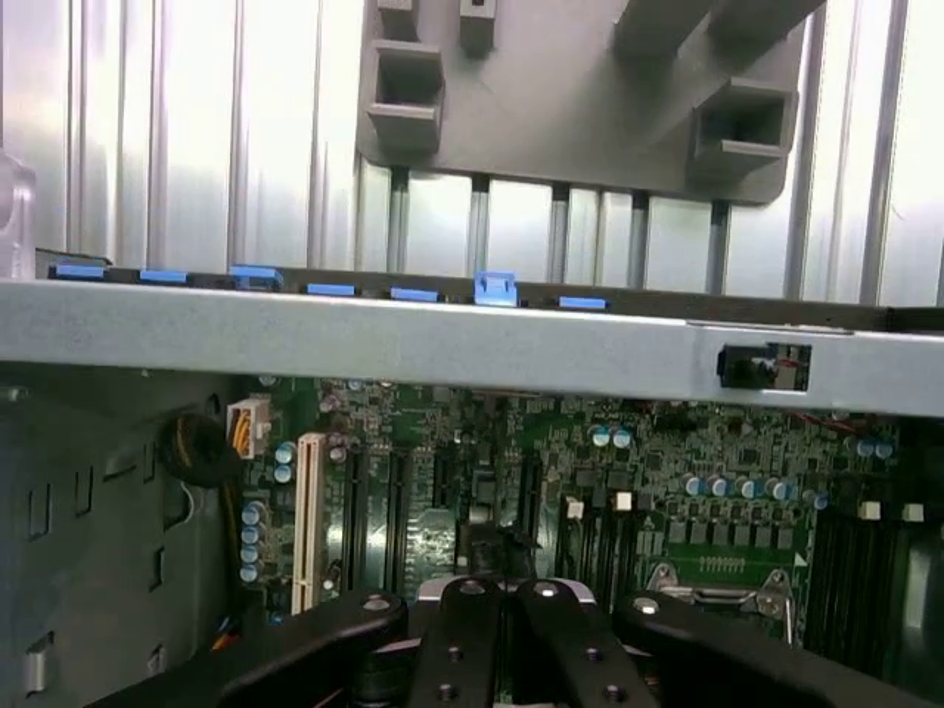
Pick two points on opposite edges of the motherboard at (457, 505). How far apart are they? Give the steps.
Actual span: about 27.4 cm
Edges: (243, 497), (816, 520)
Span in the image = sqrt((816 - 243)^2 + (520 - 497)^2) = 573 px
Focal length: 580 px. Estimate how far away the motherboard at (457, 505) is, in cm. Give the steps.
Depth = focal length * actual span / span in the image = 580 * 27.4 / 573 = 27.7 cm
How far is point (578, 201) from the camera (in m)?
0.29
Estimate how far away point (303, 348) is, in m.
0.12
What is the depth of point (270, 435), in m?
0.27
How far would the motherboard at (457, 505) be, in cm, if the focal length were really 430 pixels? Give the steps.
Depth = focal length * actual span / span in the image = 430 * 27.4 / 573 = 20.6 cm
